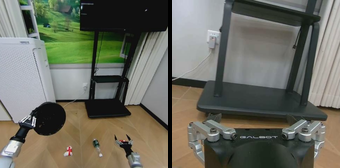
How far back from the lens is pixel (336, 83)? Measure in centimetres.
104.7cm.
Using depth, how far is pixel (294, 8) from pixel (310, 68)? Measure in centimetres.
47.2cm.
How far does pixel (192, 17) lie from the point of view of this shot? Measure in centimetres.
90.1cm.
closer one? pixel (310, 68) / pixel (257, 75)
Pixel (310, 68).
